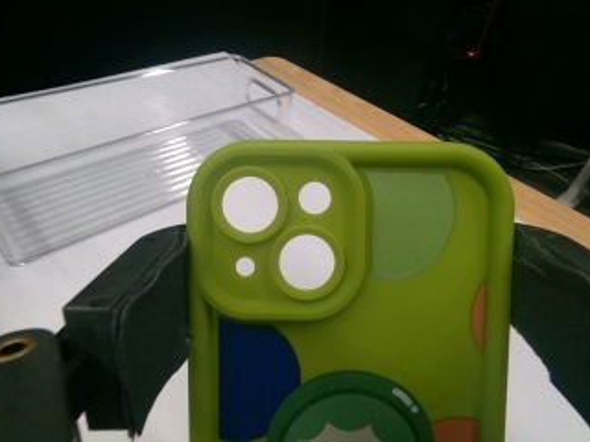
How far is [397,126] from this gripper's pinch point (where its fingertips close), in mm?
448

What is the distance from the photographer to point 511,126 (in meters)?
1.59

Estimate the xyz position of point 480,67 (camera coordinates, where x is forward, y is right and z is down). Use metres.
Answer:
(1.769, 0.838, -0.696)

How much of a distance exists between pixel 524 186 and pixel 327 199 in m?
0.44

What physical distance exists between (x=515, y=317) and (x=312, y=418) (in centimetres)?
5.0

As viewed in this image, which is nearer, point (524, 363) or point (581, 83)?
point (524, 363)

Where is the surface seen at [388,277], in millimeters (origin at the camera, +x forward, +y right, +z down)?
(88, 21, 12)

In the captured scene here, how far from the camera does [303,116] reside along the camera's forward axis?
1.587ft

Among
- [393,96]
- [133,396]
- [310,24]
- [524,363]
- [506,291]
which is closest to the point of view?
[133,396]

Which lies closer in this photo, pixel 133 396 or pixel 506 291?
pixel 133 396

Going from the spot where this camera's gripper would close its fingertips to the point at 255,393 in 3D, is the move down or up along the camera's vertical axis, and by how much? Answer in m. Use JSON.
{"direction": "down", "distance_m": 0.032}

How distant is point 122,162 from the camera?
15.07 inches

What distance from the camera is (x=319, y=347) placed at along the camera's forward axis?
0.296 ft

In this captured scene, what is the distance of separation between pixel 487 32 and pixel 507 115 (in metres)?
0.40

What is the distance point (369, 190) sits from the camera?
3.42 inches

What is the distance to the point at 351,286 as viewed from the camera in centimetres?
8.6

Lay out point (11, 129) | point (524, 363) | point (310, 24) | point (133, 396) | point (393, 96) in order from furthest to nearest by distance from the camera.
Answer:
point (393, 96), point (310, 24), point (11, 129), point (524, 363), point (133, 396)

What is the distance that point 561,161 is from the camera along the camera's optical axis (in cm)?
169.0

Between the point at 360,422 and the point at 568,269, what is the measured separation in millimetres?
54

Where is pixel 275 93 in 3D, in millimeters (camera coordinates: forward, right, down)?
(386, -18, -123)

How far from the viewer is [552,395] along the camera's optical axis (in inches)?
9.55

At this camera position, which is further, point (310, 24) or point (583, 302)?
point (310, 24)

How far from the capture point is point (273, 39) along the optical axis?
129.1 centimetres

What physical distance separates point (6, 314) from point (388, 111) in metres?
1.50

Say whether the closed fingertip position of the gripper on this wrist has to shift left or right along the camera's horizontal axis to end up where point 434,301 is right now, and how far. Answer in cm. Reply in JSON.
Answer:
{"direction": "right", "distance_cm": 1.7}

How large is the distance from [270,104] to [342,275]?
0.32 metres

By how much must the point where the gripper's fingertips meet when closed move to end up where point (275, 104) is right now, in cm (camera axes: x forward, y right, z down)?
(26.3, -3.1, -11.6)
